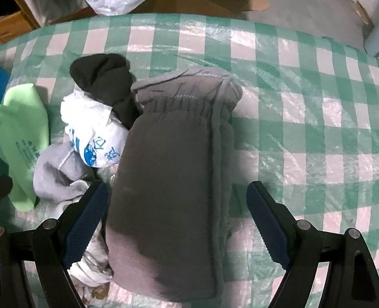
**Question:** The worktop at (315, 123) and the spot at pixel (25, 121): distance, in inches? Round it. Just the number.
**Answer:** 14

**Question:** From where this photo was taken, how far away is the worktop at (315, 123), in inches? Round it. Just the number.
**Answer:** 8

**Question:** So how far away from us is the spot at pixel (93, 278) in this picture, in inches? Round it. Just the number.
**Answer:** 5

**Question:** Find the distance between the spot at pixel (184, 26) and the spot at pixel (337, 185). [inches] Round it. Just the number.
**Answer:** 10

